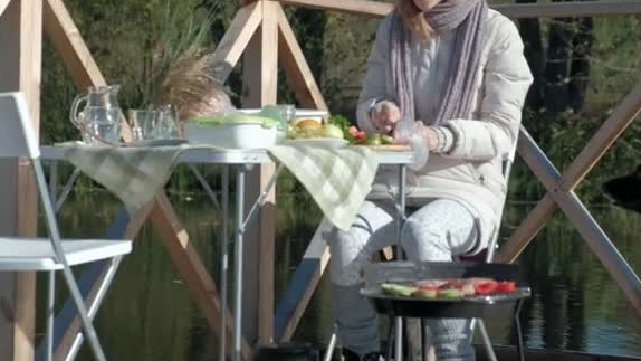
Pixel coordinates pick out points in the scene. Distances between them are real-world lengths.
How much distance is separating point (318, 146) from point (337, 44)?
2374cm

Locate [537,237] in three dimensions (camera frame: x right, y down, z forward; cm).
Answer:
(164, 43, 1626)

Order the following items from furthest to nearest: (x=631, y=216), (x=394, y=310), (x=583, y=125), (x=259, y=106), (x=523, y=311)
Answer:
(x=583, y=125) > (x=631, y=216) > (x=523, y=311) > (x=259, y=106) > (x=394, y=310)

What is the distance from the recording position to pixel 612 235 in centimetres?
1577

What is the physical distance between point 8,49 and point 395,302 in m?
1.24

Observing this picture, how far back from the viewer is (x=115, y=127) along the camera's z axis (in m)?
4.79

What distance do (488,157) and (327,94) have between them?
69.0ft

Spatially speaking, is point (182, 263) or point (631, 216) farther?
point (631, 216)

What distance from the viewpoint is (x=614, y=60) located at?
27159 mm

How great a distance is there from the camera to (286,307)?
249 inches

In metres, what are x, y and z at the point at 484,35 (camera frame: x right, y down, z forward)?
(0.41, -0.36, 5.39)

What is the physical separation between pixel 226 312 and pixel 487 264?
3.70 ft

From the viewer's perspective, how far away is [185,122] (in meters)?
4.83

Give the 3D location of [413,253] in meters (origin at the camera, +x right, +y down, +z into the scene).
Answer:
(0.22, 0.17, 5.00)

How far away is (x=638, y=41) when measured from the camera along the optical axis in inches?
1074

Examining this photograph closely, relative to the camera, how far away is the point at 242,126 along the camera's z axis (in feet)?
15.0

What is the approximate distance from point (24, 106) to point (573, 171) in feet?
9.47

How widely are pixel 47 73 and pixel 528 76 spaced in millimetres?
15344

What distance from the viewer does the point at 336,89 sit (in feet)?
87.7

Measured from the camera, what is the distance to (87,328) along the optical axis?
13.9ft

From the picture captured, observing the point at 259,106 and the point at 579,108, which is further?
the point at 579,108

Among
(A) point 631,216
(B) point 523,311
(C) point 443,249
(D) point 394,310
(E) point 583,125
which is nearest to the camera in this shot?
(D) point 394,310
